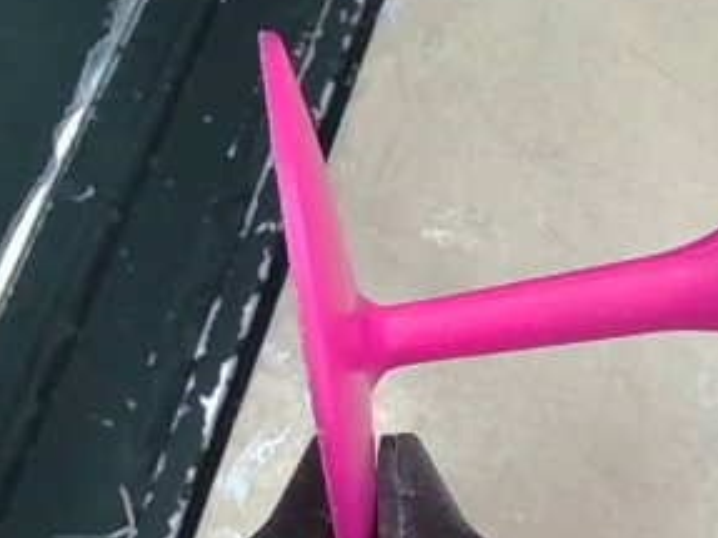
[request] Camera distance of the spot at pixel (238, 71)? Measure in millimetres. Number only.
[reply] 315
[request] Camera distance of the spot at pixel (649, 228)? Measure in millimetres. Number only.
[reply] 321
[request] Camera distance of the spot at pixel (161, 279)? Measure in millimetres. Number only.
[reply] 284
